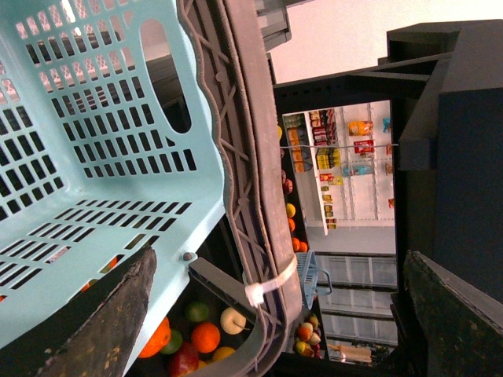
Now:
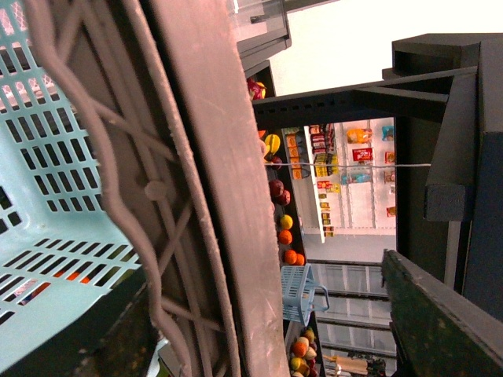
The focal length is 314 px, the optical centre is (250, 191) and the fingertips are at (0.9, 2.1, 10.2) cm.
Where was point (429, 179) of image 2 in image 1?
[404, 135]
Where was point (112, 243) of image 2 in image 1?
[141, 201]
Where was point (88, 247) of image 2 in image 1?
[121, 204]
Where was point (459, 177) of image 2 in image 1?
[426, 133]
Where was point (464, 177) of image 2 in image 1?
[429, 132]
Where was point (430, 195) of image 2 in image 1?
[403, 148]
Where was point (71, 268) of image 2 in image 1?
[110, 218]
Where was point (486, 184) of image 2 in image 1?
[444, 136]
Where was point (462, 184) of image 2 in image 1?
[427, 137]
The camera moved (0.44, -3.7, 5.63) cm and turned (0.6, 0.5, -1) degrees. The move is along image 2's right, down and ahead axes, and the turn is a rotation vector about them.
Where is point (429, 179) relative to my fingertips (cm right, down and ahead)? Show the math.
Same point in image 1: (404, 135)
Lens distortion: small
Without the rotation = (404, 135) rotated by (-0.6, -0.5, 1) degrees = (401, 141)
Shift in y = 141 - 179 = -38 px
Pixels from centre = 141 - 191 = -50 px
Depth = (focal length * move down - pixels from centre * move ahead) / shift = (314 * (-3.7) - (-50) * 5.63) / (-38) = (-1161.8 - (-281.5)) / (-38) = -880.3 / (-38) = 23.2 cm
Right of the camera = (x - centre x) * depth / focal length = (429 - 250) * 23.2 / 314 = 13.2 cm
Down from the camera = (y - centre y) * depth / focal length = (179 - 191) * 23.2 / 314 = -0.9 cm
From the fingertips = (right, down, depth) - fingertips = (13.2, -0.9, 23.2) - (0.9, 2.1, 10.2) = (12.3, -3.0, 13.0) cm
Is that point where the fingertips would close? no
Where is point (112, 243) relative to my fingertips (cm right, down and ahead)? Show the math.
Same point in image 1: (141, 201)
Lens distortion: small
Without the rotation = (141, 201) rotated by (-0.6, -0.5, 1) degrees = (138, 202)
Shift in y = 202 - 243 = -41 px
Pixels from centre = 202 - 191 = 11 px
Depth = (focal length * move down - pixels from centre * move ahead) / shift = (314 * (-3.7) - 11 * 5.63) / (-41) = (-1161.8 - 61.93) / (-41) = -1223.73 / (-41) = 29.8 cm
Right of the camera = (x - centre x) * depth / focal length = (112 - 250) * 29.8 / 314 = -13.1 cm
Down from the camera = (y - centre y) * depth / focal length = (243 - 191) * 29.8 / 314 = 4.9 cm
From the fingertips = (right, down, depth) - fingertips = (-13.1, 4.9, 29.8) - (0.9, 2.1, 10.2) = (-14.0, 2.8, 19.6) cm
Is that point where the fingertips would close? no
